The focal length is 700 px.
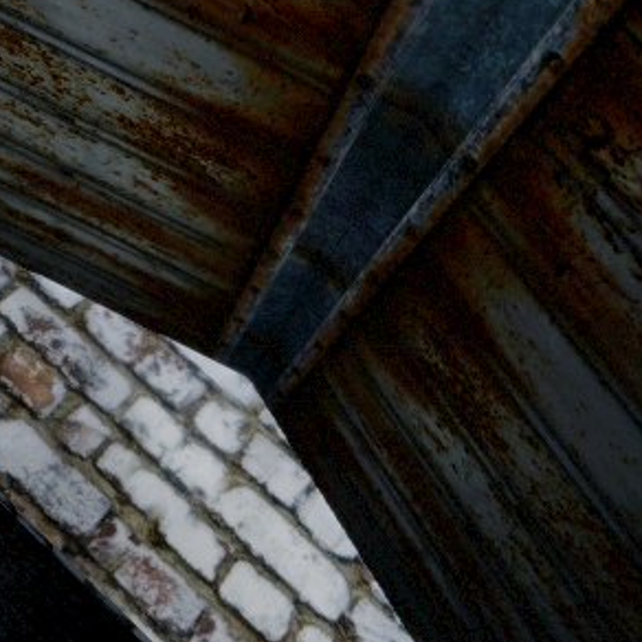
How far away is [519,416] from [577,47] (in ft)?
3.63

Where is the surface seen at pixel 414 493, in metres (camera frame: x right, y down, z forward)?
(0.36, 0.68, 2.90)

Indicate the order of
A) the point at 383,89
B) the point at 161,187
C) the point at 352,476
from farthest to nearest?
the point at 352,476 > the point at 161,187 > the point at 383,89

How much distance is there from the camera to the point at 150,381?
355 centimetres

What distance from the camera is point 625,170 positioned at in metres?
1.63

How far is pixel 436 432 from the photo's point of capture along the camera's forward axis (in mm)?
2614

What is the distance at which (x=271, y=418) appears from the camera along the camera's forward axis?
3691mm

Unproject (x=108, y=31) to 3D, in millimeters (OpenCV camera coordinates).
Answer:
(-671, -909, 2109)

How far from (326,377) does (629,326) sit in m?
1.49

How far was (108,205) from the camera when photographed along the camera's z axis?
2869mm

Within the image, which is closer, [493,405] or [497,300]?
[497,300]

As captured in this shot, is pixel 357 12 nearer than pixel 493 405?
Yes

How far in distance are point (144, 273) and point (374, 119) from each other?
1.56 metres

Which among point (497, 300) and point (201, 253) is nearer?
point (497, 300)

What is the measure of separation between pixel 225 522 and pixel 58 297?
4.68ft

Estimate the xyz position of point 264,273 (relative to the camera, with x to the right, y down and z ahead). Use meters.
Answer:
(-0.25, -0.20, 2.91)

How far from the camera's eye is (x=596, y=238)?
1765 millimetres

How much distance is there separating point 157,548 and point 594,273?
2.32 m

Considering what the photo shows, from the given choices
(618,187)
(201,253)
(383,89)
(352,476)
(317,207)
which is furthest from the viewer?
(352,476)

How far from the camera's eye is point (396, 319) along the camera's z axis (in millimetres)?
2519

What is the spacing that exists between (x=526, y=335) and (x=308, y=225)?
2.93ft

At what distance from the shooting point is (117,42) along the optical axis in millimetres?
2134

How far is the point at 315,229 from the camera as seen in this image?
102 inches
